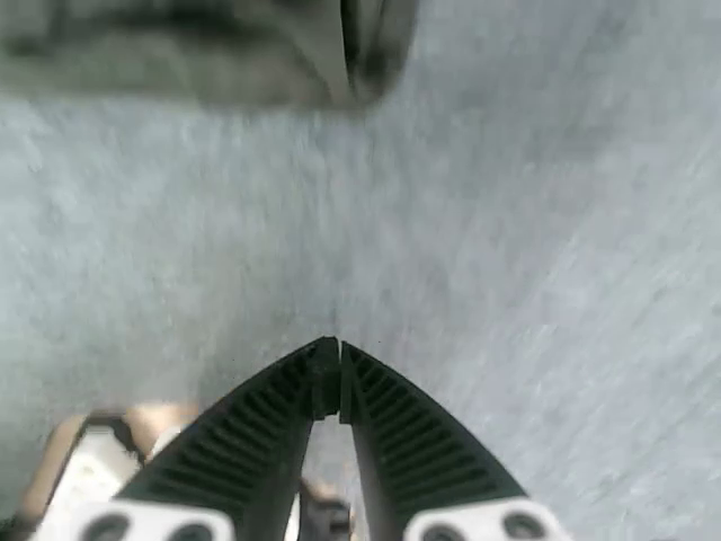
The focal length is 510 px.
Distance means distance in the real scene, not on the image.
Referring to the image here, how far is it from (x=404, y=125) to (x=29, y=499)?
0.232 meters

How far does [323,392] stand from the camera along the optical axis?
12.1 cm

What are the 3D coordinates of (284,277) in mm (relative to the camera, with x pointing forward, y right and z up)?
(202, -35, -3)

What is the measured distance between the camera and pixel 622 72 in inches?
7.29

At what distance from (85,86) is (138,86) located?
18mm

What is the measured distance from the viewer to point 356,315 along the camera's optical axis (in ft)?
0.688

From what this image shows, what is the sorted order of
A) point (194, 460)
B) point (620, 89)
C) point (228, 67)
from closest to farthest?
point (194, 460), point (228, 67), point (620, 89)

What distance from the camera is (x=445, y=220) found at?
199 mm

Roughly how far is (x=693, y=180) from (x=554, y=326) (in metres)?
0.078

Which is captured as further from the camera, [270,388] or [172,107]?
[172,107]

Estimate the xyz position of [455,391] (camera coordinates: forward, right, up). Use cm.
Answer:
(22.3, 3.7, -5.3)

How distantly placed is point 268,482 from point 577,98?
169mm

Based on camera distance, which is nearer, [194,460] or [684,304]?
[194,460]

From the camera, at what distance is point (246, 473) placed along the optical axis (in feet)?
0.283

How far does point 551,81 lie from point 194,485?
0.568 feet

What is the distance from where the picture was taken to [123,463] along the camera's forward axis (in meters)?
0.214

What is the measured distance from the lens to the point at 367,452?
0.098 metres

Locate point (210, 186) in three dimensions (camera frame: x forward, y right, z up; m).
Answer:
(0.189, -0.060, 0.031)

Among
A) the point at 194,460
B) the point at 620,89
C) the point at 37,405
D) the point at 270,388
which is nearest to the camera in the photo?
the point at 194,460

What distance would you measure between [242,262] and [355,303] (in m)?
0.048

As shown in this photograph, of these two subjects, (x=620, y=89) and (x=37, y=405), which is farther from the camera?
(x=37, y=405)

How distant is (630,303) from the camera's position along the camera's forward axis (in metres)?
0.217

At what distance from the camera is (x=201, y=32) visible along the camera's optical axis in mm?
157
